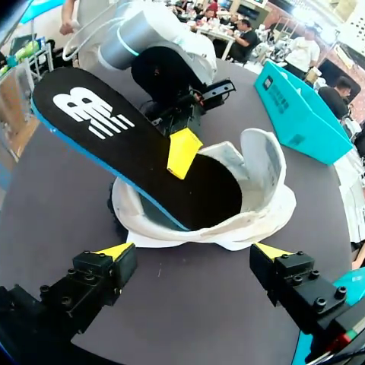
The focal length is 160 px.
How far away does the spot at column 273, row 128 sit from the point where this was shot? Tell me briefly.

16.2 inches.

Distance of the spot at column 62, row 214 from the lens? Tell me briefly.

7.7 inches.

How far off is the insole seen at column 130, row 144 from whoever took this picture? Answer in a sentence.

It's 3.9 inches away.

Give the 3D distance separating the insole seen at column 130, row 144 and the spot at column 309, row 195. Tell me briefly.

Estimated: 16.9 inches.

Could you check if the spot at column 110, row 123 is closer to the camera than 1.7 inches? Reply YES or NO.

NO

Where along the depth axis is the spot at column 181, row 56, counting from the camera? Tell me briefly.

Roughly 5.3 inches from the viewpoint.

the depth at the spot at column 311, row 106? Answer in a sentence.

The camera is 19.9 inches from the spot at column 311, row 106.

